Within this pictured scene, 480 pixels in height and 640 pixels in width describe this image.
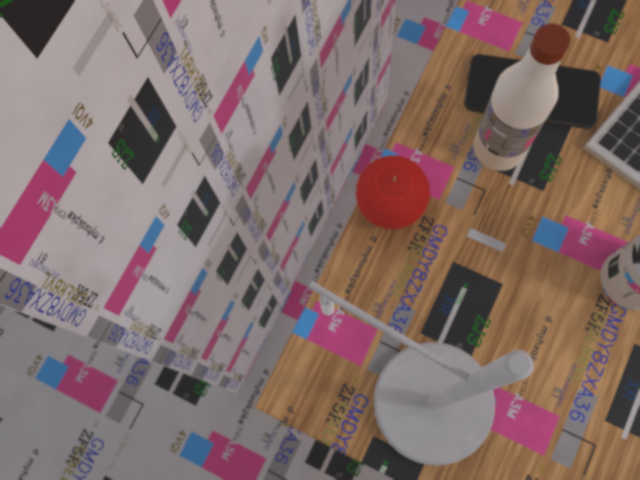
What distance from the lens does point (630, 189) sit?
802 millimetres

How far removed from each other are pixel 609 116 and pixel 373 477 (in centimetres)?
96.3

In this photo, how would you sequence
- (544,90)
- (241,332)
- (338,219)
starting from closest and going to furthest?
(544,90), (241,332), (338,219)

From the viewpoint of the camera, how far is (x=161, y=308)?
0.847 metres

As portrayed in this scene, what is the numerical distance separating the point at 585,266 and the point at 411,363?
22.3 cm

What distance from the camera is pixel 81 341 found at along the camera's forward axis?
1.605 m

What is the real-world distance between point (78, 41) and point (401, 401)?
0.471 meters

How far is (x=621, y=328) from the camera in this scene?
76.1cm

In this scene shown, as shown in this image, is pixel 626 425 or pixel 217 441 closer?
pixel 626 425

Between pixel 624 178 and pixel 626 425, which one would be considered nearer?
pixel 626 425

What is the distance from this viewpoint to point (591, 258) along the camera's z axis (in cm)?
78.3

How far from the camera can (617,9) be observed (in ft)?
2.834

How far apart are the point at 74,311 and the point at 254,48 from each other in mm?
335

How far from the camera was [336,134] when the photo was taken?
134.9 centimetres

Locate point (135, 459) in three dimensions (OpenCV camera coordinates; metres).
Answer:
(-0.398, 0.474, 1.530)

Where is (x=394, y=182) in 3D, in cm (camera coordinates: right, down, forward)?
(7.8, -6.0, 73.9)

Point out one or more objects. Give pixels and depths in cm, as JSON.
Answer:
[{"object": "bottle", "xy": [521, 101], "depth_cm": 66.8}]

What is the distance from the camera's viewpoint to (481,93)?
834mm
